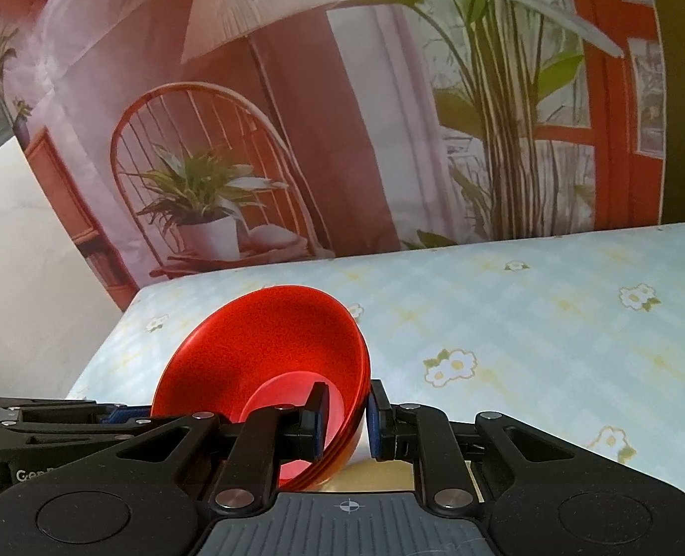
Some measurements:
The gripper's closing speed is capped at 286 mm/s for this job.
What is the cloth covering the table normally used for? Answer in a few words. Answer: Protecting and decorating a table
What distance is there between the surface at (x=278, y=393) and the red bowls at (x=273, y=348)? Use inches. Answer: 1.0 inches
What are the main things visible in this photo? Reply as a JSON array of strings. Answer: ["red bowl", "black gripper", "floral tablecloth", "backdrop with a printed room scene"]
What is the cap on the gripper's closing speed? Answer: The gripper's closing speed is capped at 286 mm/s.
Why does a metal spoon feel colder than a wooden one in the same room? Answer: Metal conducts heat away from your hand faster than wood does.
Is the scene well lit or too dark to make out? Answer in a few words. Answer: Well lit
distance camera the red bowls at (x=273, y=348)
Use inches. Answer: 8.0 inches
